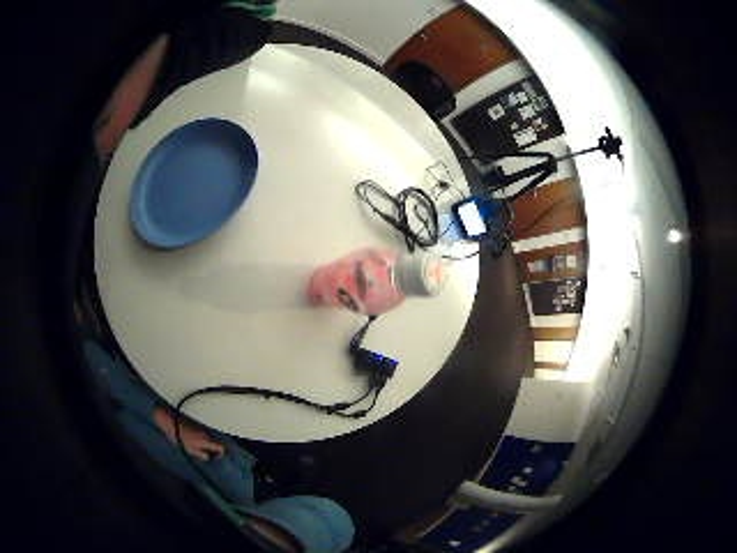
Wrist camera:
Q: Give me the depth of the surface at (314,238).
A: That's 11.2 in.
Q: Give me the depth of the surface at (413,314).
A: That's 15.7 in.
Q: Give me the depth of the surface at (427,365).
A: That's 15.8 in.
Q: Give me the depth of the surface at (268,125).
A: That's 9.3 in.
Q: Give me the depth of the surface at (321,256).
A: That's 11.3 in.
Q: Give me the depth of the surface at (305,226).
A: That's 10.9 in.
